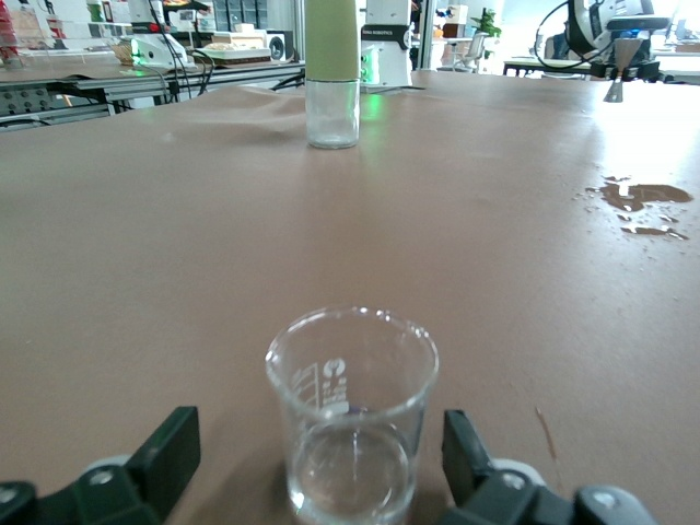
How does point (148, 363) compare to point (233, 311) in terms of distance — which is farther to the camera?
point (233, 311)

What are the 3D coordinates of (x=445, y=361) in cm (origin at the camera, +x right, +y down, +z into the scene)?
(4.5, 4.7, 20.7)

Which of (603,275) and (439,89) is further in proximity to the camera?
(439,89)

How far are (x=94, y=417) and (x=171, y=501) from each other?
71mm

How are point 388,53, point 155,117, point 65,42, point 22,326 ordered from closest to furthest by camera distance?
point 22,326 → point 155,117 → point 388,53 → point 65,42

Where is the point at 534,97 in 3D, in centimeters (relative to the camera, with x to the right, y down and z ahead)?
(45.0, -41.3, 104.3)

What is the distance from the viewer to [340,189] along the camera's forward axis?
42.1 centimetres

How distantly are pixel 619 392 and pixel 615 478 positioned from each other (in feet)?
0.162

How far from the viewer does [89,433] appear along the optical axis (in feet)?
0.546

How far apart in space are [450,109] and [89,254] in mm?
743

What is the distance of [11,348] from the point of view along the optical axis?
0.687ft

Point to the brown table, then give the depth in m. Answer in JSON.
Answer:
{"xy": [164, 241], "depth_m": 0.315}

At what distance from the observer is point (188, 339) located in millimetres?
218

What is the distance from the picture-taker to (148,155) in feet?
1.698

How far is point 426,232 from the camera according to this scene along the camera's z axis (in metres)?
0.338

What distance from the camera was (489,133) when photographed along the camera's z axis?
0.665 metres

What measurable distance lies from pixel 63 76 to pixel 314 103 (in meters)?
1.171

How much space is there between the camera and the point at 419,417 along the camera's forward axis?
17.1cm
